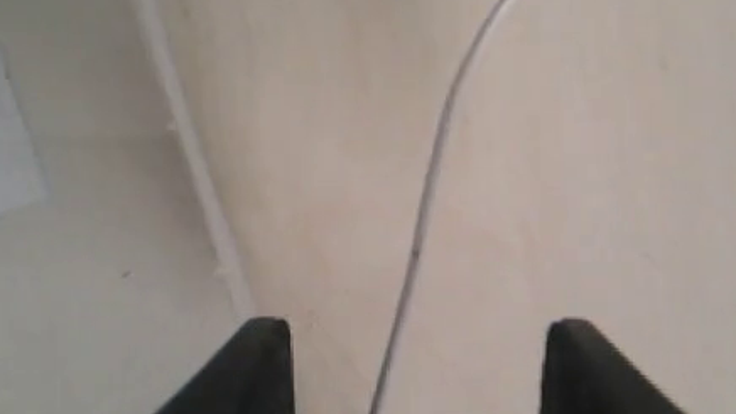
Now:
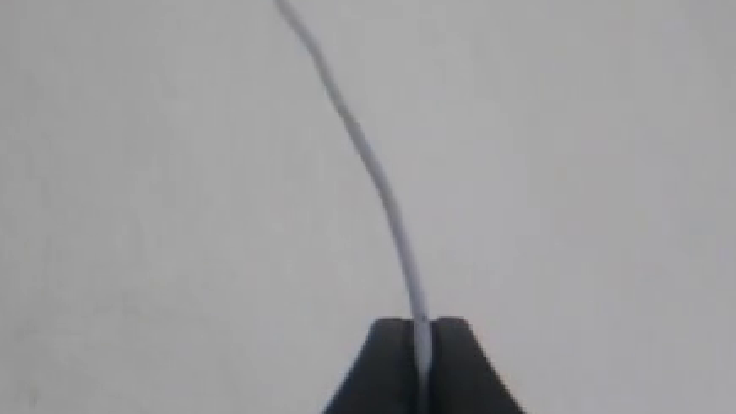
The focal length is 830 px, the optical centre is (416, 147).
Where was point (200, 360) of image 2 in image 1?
[508, 313]
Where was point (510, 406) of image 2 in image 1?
on the gripper
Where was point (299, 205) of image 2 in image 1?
[661, 124]
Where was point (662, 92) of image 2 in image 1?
out of view
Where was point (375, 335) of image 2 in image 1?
on the gripper
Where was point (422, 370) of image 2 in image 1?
on the gripper
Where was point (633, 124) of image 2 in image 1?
out of view
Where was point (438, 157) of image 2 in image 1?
out of view
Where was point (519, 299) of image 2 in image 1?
out of view
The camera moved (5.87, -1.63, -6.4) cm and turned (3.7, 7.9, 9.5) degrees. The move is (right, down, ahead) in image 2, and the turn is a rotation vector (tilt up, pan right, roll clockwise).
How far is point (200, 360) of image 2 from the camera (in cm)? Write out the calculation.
Match in image 1: (508, 313)
Lens distortion: small
With the camera's turn undone = (508, 313) rotated by (-3.7, -7.9, -9.5) degrees = (425, 360)
Parallax in x = 425 - 200 = 225 px
Pixels from centre = 425 - 416 = 9 px
Depth = (focal length × move right - pixels from centre × move ahead) / parallax = (830 × 5.87 - 9 × (-6.4)) / 225 = (4872.1 - (-57.6)) / 225 = 4929.7 / 225 = 21.9 cm
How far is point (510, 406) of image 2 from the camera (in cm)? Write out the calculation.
Match in image 1: it moves with the camera, so can't triangulate
Estimated depth ≈ 9.1 cm
